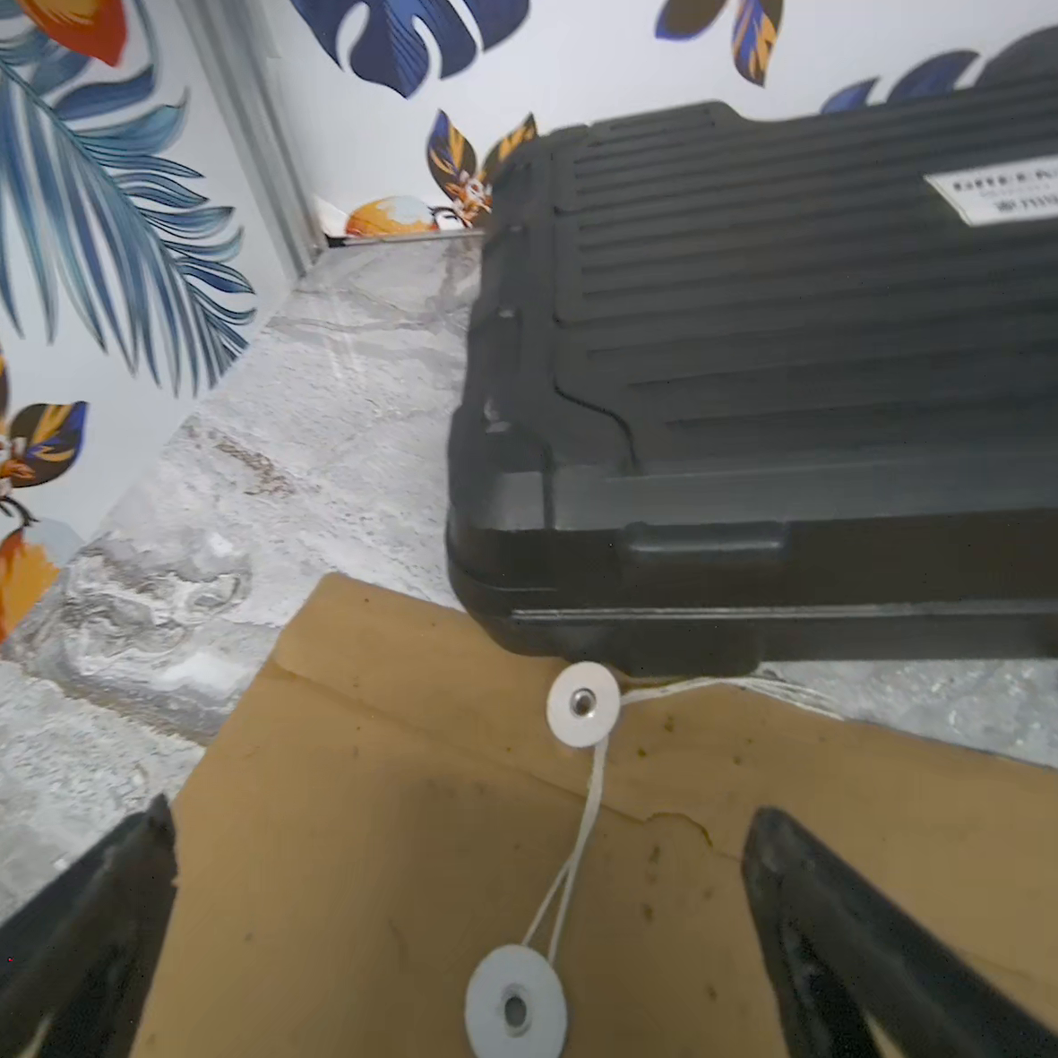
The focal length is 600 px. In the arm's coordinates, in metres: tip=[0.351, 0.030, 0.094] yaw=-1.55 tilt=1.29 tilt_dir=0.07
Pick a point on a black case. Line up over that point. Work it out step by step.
Black case: pixel (826, 422)
Going straight down, the gripper lands at: (512, 969)
Offset right in the image: about 0.091 m
Offset up in the image: about 0.085 m
Image right, in the arm's axes = (cos(yaw), sin(yaw)) = (cos(-1.55), sin(-1.55)) = (0.021, -1.000)
Image up, in the arm's axes = (-sin(yaw), cos(yaw)) = (1.000, 0.021)
Move = offset right * image right + offset up * image up = 0.091 * (0.021, -1.000) + 0.085 * (1.000, 0.021) = (0.087, -0.089) m
New position = tip + move = (0.351, 0.030) + (0.087, -0.089) = (0.438, -0.059) m
Length of the move = sqrt(0.087^2 + (-0.089)^2) = 0.124 m
Lined up before the move (within 0.02 m)? 0.124 >= 0.02, so no
